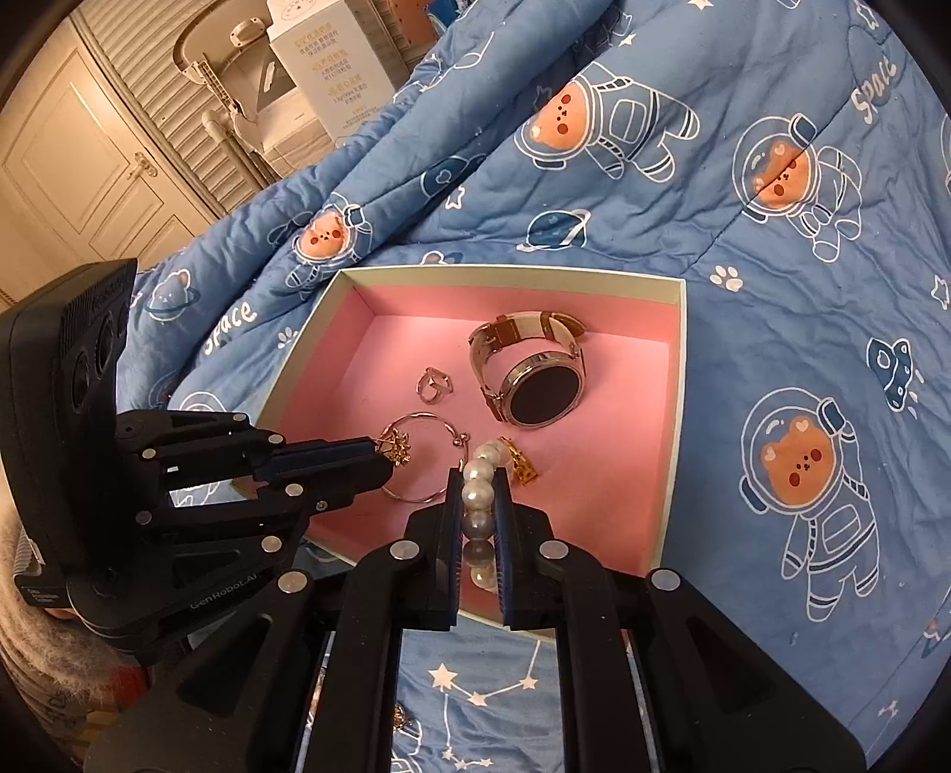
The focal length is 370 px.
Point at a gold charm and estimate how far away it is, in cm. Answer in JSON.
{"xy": [526, 473], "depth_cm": 16.3}
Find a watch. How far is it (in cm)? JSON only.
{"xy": [542, 387], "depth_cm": 15.7}
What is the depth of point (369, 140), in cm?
25.4
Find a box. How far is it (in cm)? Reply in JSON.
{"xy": [381, 326], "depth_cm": 24.5}
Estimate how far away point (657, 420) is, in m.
0.160
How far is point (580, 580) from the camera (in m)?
0.068
